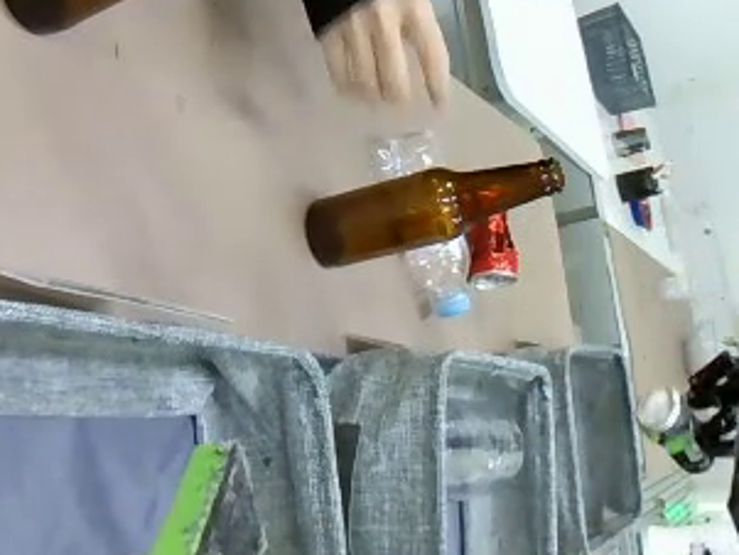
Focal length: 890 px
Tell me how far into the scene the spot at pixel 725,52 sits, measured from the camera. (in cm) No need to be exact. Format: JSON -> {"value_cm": 338}
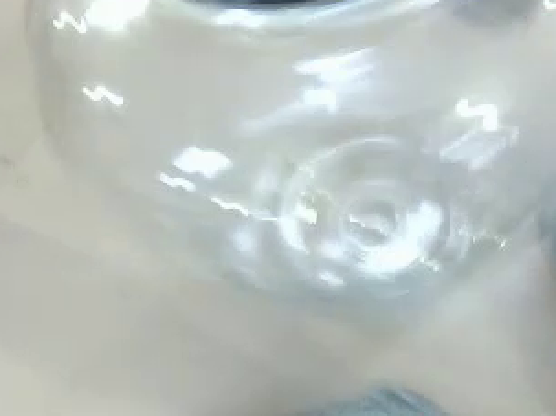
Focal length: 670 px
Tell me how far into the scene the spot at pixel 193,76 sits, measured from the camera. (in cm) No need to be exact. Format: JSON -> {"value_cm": 29}
